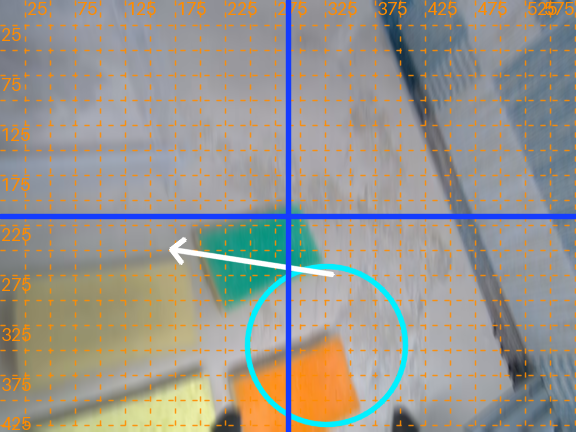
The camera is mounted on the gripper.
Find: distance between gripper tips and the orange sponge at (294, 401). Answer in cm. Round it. 23 cm.
